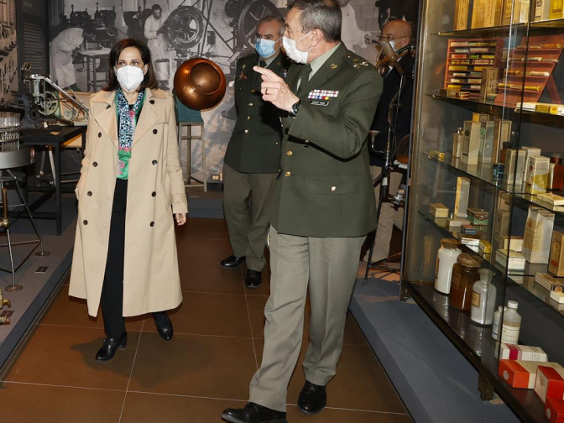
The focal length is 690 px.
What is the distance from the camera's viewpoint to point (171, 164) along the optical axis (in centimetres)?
350

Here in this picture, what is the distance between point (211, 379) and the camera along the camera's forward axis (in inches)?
136

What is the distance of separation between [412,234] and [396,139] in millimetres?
856

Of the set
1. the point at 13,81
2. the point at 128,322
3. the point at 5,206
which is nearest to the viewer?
the point at 5,206

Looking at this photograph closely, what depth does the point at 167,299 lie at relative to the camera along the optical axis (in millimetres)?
3636

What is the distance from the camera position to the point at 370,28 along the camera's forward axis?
8160mm

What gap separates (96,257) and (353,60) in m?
1.60

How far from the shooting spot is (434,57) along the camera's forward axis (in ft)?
13.3

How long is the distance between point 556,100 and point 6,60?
5.28 m

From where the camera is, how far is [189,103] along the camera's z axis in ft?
25.0

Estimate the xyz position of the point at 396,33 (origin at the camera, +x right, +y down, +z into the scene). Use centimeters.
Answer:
(87, -134, 521)

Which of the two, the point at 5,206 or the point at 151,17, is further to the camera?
the point at 151,17

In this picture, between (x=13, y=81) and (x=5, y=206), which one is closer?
(x=5, y=206)

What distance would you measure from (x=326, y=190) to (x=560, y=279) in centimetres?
107

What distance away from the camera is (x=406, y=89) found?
4919 mm

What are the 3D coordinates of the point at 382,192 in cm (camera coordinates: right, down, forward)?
(71, -13, 489)

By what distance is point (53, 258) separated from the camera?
16.5 feet

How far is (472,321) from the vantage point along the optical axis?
3.59m

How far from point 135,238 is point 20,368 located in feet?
2.95

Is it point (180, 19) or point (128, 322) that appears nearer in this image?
point (128, 322)

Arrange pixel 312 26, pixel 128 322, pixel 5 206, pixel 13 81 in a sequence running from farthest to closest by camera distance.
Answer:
pixel 13 81 → pixel 128 322 → pixel 5 206 → pixel 312 26

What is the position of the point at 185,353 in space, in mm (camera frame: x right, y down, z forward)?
(-531, 785, 3770)

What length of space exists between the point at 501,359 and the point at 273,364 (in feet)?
3.26
